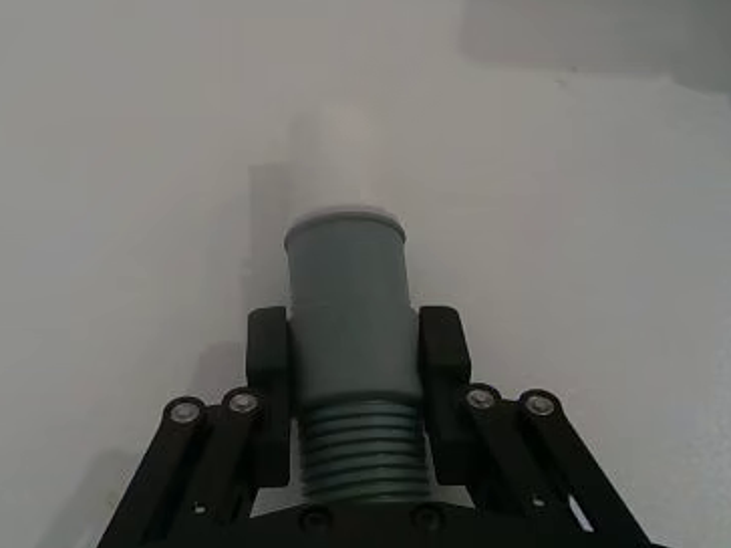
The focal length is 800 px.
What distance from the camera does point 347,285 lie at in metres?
0.146

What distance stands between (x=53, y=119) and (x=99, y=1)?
0.116 ft

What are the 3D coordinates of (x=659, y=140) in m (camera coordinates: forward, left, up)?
(0.186, -0.068, 0.031)

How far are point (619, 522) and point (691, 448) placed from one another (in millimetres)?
45

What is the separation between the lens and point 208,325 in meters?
0.152

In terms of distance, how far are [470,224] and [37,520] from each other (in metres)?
0.100

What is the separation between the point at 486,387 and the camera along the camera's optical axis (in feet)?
0.465

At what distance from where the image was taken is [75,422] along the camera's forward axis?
0.139m

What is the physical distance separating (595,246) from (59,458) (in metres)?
0.114

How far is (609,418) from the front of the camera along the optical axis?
0.154 meters

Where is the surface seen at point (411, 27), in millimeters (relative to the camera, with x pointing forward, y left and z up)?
(191, -11, 60)

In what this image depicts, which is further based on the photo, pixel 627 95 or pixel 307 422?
pixel 627 95

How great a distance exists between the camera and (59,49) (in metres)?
0.174

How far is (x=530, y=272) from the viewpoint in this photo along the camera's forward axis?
0.543ft

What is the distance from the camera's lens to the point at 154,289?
0.500 feet

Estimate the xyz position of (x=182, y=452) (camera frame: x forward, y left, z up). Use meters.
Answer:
(0.124, 0.029, -0.028)

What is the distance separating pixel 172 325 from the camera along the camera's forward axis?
0.493ft

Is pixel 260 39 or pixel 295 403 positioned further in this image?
pixel 260 39

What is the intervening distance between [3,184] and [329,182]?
0.067 metres

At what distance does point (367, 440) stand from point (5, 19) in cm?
12.6
